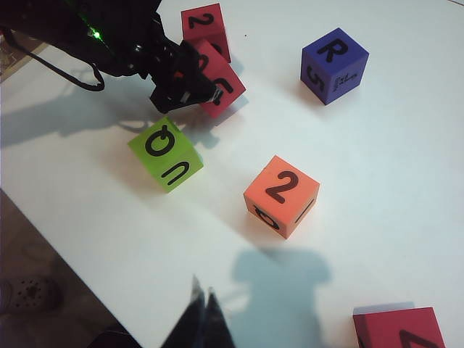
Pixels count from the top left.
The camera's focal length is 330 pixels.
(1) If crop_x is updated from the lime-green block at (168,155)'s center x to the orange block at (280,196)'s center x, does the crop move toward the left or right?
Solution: Right
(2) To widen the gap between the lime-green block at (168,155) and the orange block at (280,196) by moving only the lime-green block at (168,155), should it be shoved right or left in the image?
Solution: Left
